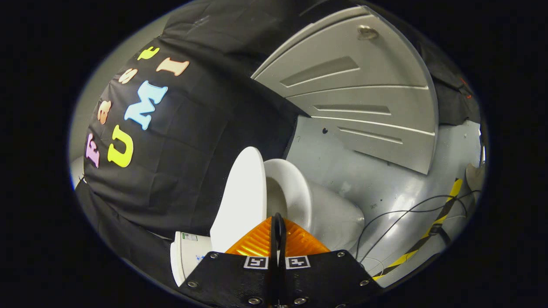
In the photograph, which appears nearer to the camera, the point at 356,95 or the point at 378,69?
the point at 378,69

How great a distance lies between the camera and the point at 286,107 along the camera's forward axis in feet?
4.168

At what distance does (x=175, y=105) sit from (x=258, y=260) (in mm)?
1139

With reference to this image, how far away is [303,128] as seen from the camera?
1142 millimetres

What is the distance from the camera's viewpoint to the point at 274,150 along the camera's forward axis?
122.9 centimetres

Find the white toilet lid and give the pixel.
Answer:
[241, 201]

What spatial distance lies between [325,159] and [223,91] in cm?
93.8

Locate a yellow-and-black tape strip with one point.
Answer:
(417, 247)

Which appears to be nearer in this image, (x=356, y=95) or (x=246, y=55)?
(x=356, y=95)

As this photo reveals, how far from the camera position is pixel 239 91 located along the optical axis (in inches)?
40.97

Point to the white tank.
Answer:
(189, 255)

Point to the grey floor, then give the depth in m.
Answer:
[386, 184], 0.444 m

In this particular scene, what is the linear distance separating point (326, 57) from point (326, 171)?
2.353 ft

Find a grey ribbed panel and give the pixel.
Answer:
(364,96)

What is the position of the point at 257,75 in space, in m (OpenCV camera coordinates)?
(-0.043, -0.235, 0.321)

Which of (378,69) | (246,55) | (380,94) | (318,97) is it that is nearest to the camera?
(378,69)

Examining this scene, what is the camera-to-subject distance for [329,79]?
0.198 m

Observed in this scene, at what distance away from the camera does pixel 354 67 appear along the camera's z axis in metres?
0.133

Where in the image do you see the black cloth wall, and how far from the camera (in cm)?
(184, 148), 87.5 cm

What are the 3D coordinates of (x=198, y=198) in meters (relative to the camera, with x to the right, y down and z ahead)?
(-0.569, 0.382, 0.925)

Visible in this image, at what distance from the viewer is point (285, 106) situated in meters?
1.267

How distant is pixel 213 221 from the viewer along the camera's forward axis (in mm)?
972

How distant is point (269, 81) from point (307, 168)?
2.334 ft
